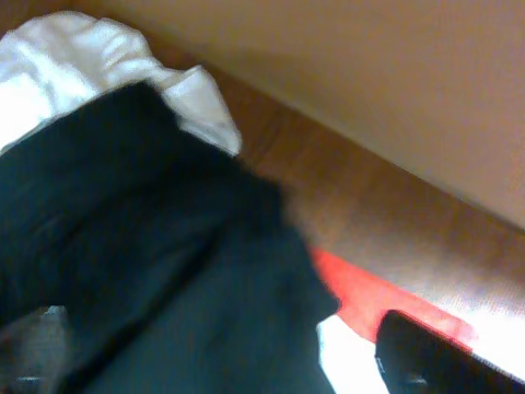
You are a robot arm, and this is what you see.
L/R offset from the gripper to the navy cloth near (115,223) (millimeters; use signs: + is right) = -99
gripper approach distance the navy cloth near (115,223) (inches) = 8.5
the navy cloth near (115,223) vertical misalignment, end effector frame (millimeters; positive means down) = 90
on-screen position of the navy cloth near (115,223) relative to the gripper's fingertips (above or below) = above
